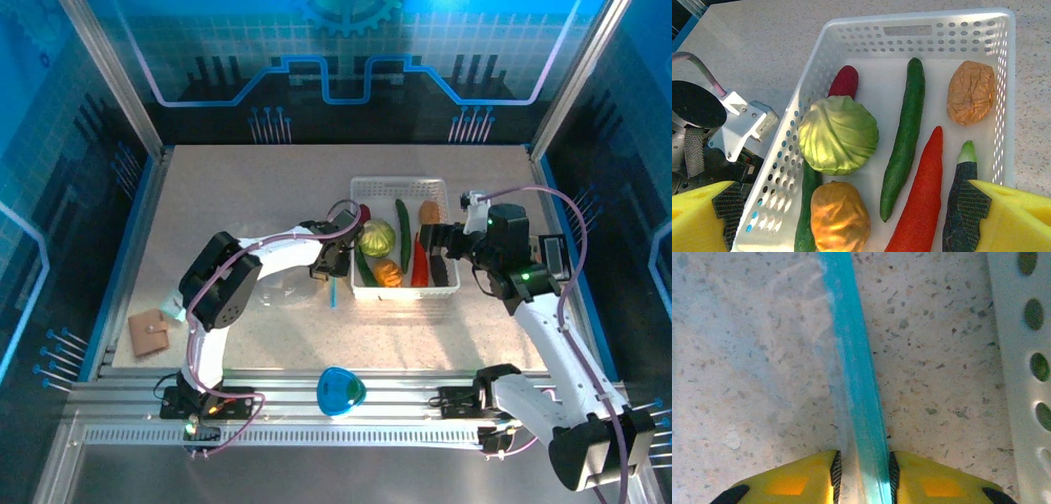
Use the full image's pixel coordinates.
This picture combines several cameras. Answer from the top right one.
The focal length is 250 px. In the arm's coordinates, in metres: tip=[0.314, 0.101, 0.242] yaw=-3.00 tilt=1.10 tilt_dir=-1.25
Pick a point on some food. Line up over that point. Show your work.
Food: at (838, 134)
Where the gripper would land: (918, 242)
Offset right in the image ≈ -0.066 m
Offset up in the image ≈ 0.106 m
Image right, in the arm's axes = (cos(yaw), sin(yaw)) = (cos(-3.00), sin(-3.00)) = (-0.990, -0.141)
Image up, in the arm's axes = (-sin(yaw), cos(yaw)) = (0.141, -0.990)
Move = offset right × image right + offset up × image up = -0.066 × (-0.990, -0.141) + 0.106 × (0.141, -0.990) = (0.080, -0.096) m
Target = tip + move = (0.314, 0.101) + (0.080, -0.096) = (0.394, 0.005) m
Length of the move = √(0.080² + (-0.096)²) = 0.125 m
Lined up before the move (within 0.02 m)? 0.125 ≥ 0.02, so no
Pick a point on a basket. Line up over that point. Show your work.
Basket: at (916, 23)
Where the gripper would land: (918, 242)
Offset right in the image ≈ 0.045 m
Offset up in the image ≈ 0.255 m
Image right, in the arm's axes = (cos(yaw), sin(yaw)) = (cos(-3.00), sin(-3.00)) = (-0.990, -0.141)
Image up, in the arm's axes = (-sin(yaw), cos(yaw)) = (0.141, -0.990)
Move = offset right × image right + offset up × image up = 0.045 × (-0.990, -0.141) + 0.255 × (0.141, -0.990) = (-0.009, -0.259) m
Target = tip + move = (0.314, 0.101) + (-0.009, -0.259) = (0.305, -0.158) m
Length of the move = √((-0.009)² + (-0.259)²) = 0.259 m
Lined up before the move (within 0.02 m)? 0.259 ≥ 0.02, so no
